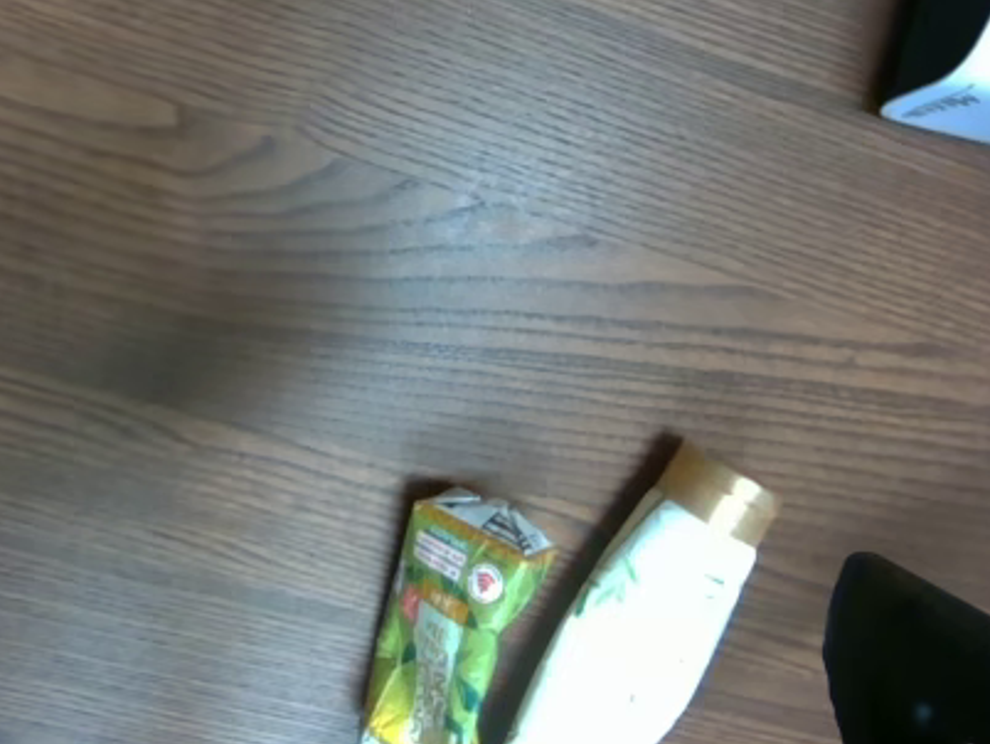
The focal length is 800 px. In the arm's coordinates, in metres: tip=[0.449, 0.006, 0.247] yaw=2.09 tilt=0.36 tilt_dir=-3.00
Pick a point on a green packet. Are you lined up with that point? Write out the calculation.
Green packet: pixel (474, 555)
Going straight down, the gripper lands at: (309, 323)
Offset right in the picture ~ 0.063 m
Offset up in the picture ~ -0.085 m
Picture right, in the arm's axes = (cos(yaw), sin(yaw)) = (cos(2.09), sin(2.09)) = (-0.496, 0.868)
Picture up, in the arm's axes = (-sin(yaw), cos(yaw)) = (-0.868, -0.496)
Move = offset right * picture right + offset up * picture up = 0.063 * (-0.496, 0.868) + (-0.085) * (-0.868, -0.496) = (0.043, 0.097) m
Target = tip + move = (0.449, 0.006) + (0.043, 0.097) = (0.492, 0.103) m
Length of the move = sqrt(0.043**2 + 0.097**2) = 0.106 m
Lined up (within 0.02 m)? 0.106 >= 0.02, so no
